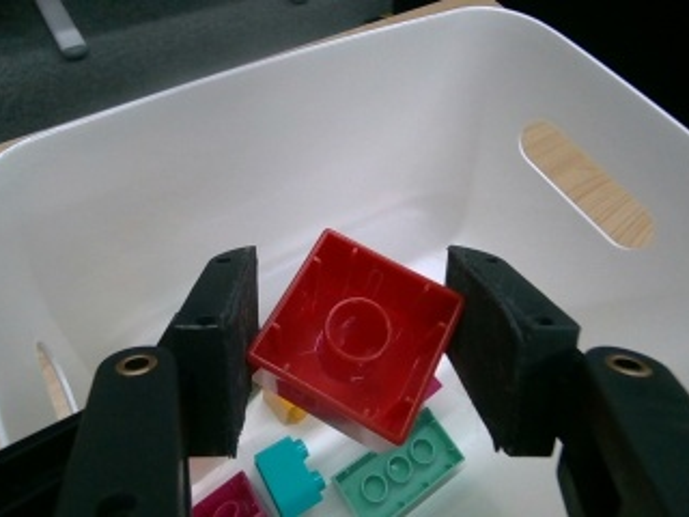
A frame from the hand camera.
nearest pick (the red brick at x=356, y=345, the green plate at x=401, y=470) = the red brick
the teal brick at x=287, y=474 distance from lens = 8.3 inches
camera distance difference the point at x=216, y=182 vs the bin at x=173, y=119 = 1.6 inches
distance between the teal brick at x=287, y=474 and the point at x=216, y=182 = 5.5 inches
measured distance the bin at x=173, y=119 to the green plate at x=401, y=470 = 7.8 inches
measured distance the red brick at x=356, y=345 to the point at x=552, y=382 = 1.5 inches
